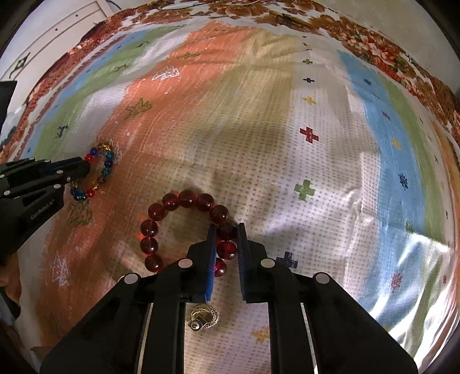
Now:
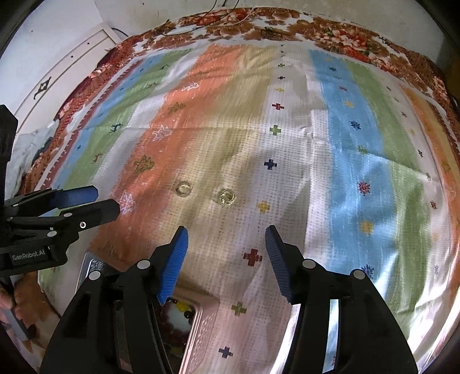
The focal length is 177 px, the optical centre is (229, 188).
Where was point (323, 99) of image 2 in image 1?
[371, 132]
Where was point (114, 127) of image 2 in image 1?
[60, 129]
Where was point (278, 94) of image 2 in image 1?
[307, 109]
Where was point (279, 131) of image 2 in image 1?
[311, 192]
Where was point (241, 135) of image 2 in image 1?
[240, 191]
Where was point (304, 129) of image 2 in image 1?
[350, 193]
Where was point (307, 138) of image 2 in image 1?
[352, 210]
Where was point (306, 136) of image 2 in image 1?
[351, 207]
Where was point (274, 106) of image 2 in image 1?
[303, 132]
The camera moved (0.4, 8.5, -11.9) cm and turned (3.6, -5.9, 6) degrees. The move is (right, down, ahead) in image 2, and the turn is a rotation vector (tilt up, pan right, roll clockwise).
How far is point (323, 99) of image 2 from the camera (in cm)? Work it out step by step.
Same point in image 1: (371, 132)
Lens distortion: too large to triangulate
Estimated depth ≈ 25.8 cm
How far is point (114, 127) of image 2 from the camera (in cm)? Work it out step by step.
Same point in image 1: (60, 129)
Lens distortion: too large to triangulate
Estimated depth ≈ 32.1 cm
